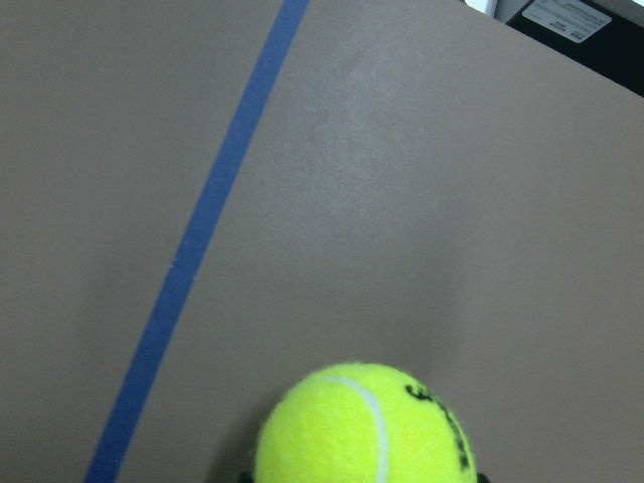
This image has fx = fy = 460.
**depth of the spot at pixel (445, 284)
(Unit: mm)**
206 millimeters.

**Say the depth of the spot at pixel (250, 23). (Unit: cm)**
20.2 centimeters.

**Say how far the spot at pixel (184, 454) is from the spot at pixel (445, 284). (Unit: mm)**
126 millimeters.

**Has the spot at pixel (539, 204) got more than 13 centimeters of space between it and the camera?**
Yes.

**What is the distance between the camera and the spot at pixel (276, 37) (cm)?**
20.4 centimeters.

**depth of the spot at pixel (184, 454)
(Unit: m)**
0.172 meters.

